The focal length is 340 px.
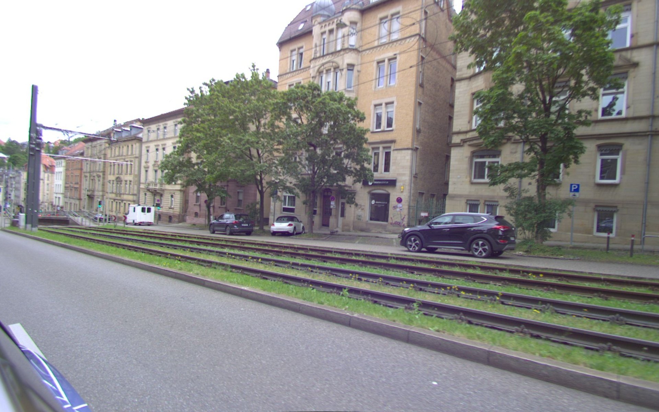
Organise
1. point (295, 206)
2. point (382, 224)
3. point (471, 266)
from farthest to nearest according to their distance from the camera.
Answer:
1. point (295, 206)
2. point (382, 224)
3. point (471, 266)

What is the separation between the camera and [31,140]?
25838 millimetres

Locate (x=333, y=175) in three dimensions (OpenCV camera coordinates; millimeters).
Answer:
(583, -1726, 21162)

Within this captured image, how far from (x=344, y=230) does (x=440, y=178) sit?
9.20 metres

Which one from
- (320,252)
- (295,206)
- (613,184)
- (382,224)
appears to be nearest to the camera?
(320,252)

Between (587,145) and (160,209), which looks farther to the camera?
(160,209)

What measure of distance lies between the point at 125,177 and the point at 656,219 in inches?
2779

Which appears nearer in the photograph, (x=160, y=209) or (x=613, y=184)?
(x=613, y=184)

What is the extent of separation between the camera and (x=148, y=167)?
5595 centimetres

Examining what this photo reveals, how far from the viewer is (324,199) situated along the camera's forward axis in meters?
30.6

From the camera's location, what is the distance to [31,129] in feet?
84.7

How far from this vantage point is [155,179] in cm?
5461

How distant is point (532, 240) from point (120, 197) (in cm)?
6973

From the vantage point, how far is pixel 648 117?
54.5ft

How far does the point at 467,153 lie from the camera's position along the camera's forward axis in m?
22.2

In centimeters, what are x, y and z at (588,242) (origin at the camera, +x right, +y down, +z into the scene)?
(1337, 185, 1734)

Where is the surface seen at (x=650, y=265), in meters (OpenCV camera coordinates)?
(10.26, 1.87, 10.76)

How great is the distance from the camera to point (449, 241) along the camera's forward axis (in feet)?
43.4

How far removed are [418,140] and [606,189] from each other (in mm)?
11619

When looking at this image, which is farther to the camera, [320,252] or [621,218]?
[621,218]

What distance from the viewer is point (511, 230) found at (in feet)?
39.0

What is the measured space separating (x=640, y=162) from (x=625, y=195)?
1.64 meters

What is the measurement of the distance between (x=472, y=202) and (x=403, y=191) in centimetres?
503
